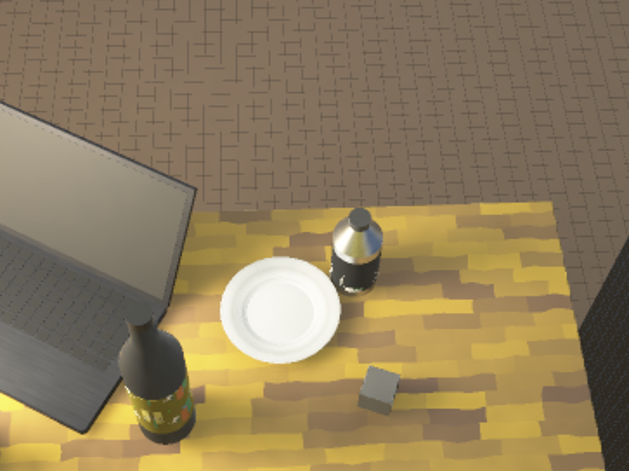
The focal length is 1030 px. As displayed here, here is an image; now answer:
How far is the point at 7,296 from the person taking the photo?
4.756 ft

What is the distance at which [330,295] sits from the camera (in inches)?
57.45

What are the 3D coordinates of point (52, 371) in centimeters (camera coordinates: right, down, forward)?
(-35.0, 18.2, 139.3)

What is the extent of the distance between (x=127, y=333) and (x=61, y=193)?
0.705ft

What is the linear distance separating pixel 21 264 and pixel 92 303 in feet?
0.41

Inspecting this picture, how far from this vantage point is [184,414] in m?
1.30

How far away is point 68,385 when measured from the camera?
4.537ft

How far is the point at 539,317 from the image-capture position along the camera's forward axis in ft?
4.80

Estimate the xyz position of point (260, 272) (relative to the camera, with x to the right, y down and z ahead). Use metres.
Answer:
(-0.077, 0.053, 1.479)

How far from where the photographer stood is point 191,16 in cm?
291.5

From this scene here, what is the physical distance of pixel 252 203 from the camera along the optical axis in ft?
8.50

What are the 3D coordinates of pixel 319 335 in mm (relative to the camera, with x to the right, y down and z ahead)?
(7, 138, 1428)

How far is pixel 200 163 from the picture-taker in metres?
2.65

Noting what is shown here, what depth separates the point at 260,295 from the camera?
1.47 m
